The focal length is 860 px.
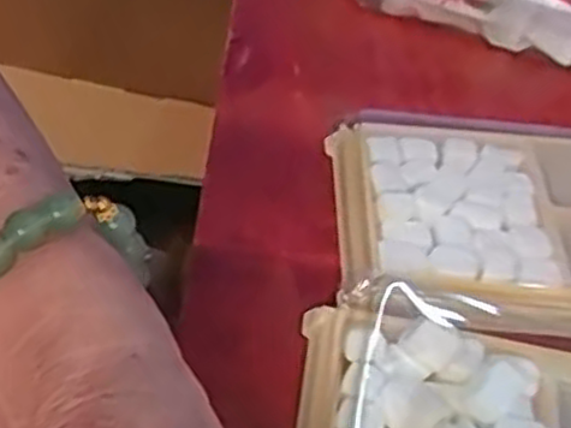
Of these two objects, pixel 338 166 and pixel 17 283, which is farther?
pixel 338 166

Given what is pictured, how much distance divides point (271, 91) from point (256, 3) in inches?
2.07

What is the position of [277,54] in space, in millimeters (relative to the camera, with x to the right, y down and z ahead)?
(-4, -62, 345)

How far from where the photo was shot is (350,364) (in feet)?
0.776

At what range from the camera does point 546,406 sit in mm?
239

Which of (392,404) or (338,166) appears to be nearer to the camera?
(392,404)

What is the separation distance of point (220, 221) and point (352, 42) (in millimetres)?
121

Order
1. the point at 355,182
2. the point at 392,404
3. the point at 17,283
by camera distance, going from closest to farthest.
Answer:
1. the point at 17,283
2. the point at 392,404
3. the point at 355,182

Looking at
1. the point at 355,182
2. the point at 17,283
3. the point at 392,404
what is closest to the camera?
the point at 17,283

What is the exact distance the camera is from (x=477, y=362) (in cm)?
23.9

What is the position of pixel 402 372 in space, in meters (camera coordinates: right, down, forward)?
(0.031, 0.043, 0.238)

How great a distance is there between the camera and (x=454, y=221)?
0.281 metres

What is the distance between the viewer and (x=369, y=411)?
0.227 m

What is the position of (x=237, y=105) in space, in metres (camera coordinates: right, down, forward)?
(-0.019, -0.040, 0.326)

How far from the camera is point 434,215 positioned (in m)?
0.282

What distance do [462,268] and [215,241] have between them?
7.5cm

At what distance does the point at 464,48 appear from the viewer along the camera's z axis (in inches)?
14.92

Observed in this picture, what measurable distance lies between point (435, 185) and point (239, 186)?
0.064 metres

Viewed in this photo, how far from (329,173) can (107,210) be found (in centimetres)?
11.7

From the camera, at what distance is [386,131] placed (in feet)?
1.010

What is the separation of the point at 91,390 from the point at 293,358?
100mm

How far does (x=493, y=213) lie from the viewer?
0.939 ft
